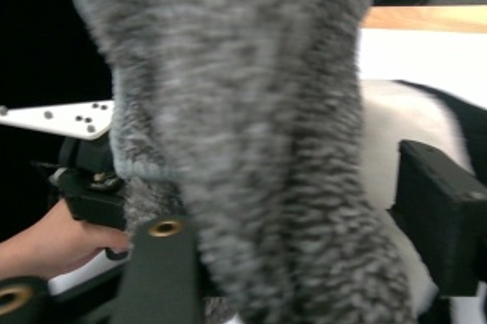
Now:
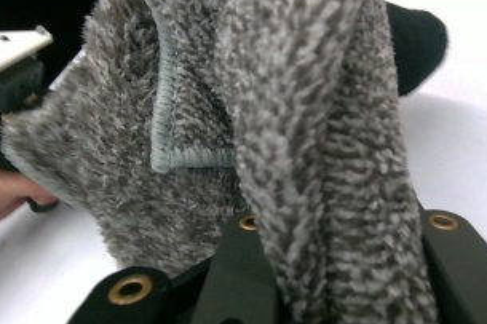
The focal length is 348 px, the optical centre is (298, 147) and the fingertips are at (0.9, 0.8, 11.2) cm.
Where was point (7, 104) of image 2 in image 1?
[101, 165]
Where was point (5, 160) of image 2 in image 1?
[95, 214]
